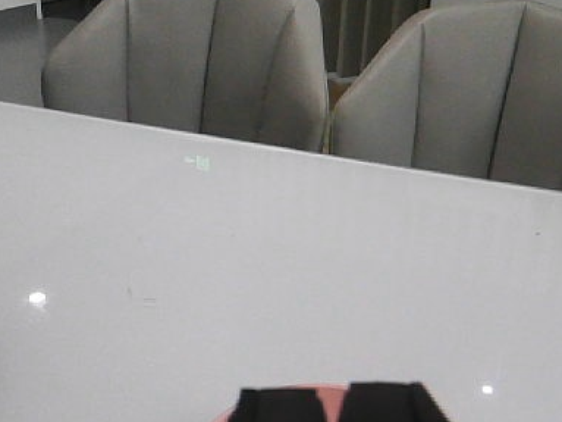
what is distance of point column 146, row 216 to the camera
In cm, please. approx. 73.5 cm
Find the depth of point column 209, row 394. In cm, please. approx. 48.7 cm
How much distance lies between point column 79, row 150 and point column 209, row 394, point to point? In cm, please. approx. 49.7 cm
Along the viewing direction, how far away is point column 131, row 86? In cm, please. approx. 126.8 cm
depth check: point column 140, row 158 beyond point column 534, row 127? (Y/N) N
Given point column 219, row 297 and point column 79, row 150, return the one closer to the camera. point column 219, row 297
